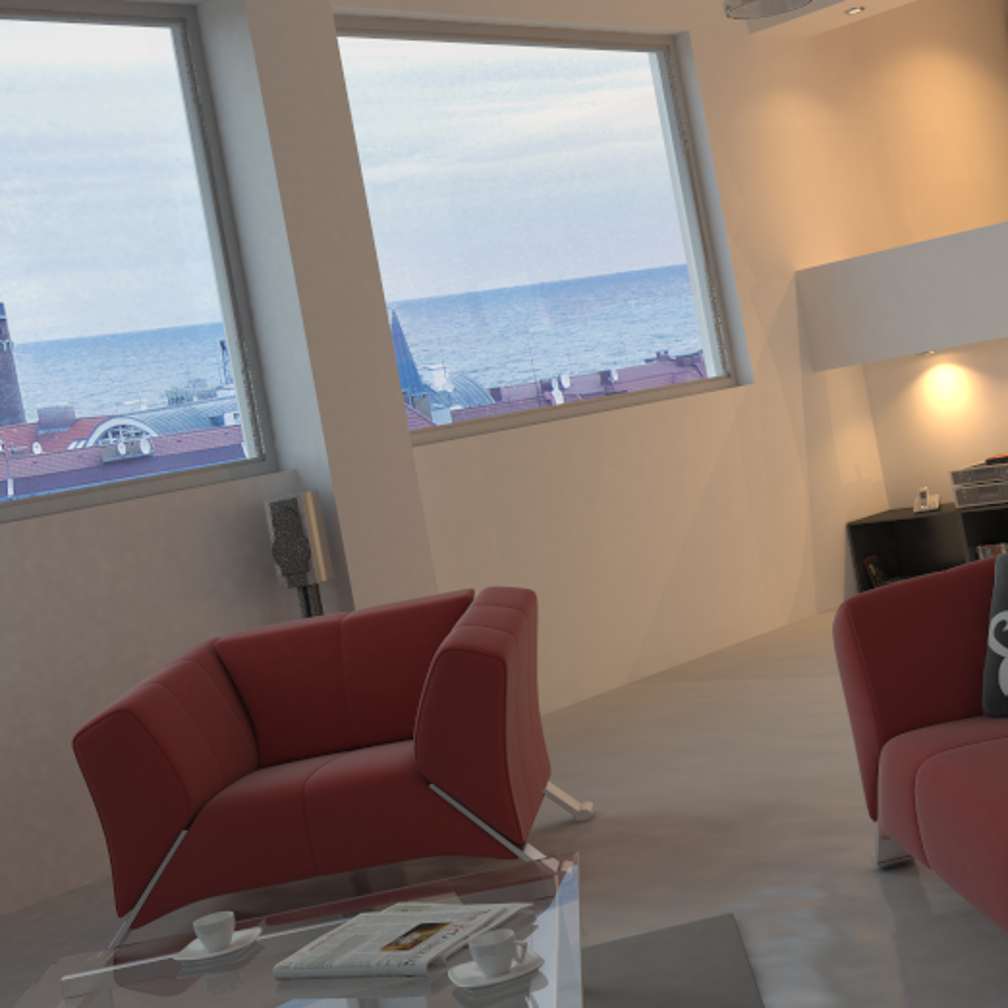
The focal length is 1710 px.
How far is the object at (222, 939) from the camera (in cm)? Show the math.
Edges: (176, 953), (257, 939)
Physical size ≈ 16.3 cm
Apparent size = sqrt((257 - 176)^2 + (953 - 939)^2) = 82 px
Depth = focal length * physical size / apparent size = 1710 * 16.3 / 82 = 339.9 cm
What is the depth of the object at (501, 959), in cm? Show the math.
Edges: (447, 977), (536, 953)
Physical size ≈ 15.7 cm
Apparent size = sqrt((536 - 447)^2 + (977 - 953)^2) = 92 px
Depth = focal length * physical size / apparent size = 1710 * 15.7 / 92 = 291.8 cm
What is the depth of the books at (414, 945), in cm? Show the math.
Edges: (274, 974), (524, 905)
Physical size ≈ 48.0 cm
Apparent size = sqrt((524 - 274)^2 + (974 - 905)^2) = 259 px
Depth = focal length * physical size / apparent size = 1710 * 48.0 / 259 = 316.9 cm
